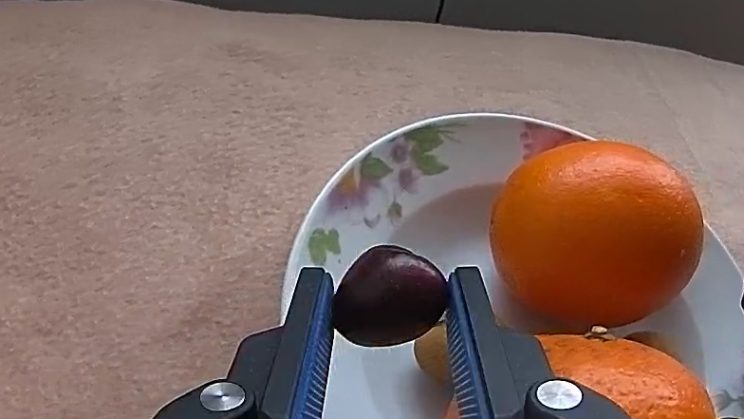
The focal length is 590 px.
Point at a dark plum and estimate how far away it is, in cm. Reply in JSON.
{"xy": [388, 295], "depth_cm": 11.1}
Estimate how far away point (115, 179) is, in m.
0.196
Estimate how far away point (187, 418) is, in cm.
7.3
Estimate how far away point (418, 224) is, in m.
0.200
